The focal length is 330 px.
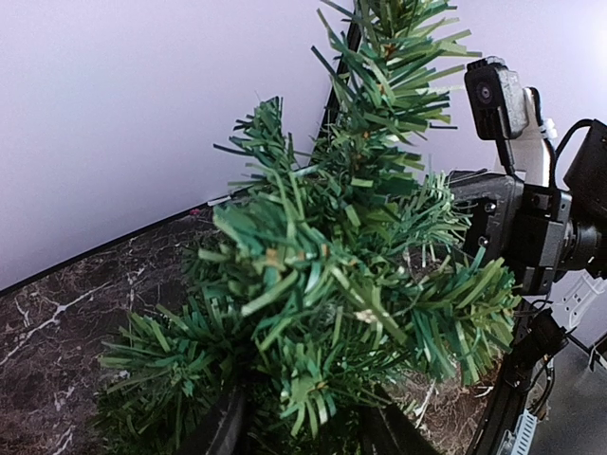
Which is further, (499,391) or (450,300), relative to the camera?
(499,391)

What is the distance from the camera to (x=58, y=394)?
0.327 m

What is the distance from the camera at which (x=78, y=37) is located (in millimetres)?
337

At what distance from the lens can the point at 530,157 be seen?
6.59 inches

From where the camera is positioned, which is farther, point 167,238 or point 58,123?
point 167,238

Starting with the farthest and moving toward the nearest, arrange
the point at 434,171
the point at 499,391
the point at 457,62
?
the point at 434,171 > the point at 457,62 > the point at 499,391

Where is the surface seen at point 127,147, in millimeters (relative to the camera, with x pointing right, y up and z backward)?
(-299, 144, -515)

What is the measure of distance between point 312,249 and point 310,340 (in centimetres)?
2.4

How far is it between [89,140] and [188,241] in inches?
10.76

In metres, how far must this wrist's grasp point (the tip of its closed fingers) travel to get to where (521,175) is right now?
0.188

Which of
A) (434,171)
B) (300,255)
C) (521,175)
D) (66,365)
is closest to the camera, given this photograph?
(300,255)

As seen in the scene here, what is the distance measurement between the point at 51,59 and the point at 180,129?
290 mm

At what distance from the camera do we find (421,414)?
1.419 feet

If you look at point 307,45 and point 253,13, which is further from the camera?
point 307,45

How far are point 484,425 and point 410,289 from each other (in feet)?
1.802

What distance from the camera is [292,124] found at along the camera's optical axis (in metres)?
0.837

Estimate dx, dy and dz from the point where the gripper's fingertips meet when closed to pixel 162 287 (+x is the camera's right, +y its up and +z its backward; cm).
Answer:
(-23.1, -4.8, -43.0)

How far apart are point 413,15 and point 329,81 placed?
858mm

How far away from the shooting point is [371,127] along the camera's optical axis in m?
0.083

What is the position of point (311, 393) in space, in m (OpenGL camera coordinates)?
(0.004, -0.041, -0.074)

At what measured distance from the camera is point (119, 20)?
36.8cm

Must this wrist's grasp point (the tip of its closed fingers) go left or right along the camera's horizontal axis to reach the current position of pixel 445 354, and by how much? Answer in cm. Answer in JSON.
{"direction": "right", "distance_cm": 3.8}

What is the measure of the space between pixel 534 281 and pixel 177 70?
22.90 inches

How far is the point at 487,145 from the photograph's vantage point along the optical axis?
0.661m

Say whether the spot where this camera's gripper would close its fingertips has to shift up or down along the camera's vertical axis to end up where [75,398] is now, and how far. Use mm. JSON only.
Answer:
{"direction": "down", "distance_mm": 179}

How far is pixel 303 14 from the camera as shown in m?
0.627

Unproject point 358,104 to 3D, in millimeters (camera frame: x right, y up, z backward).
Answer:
(17, 34, -83)
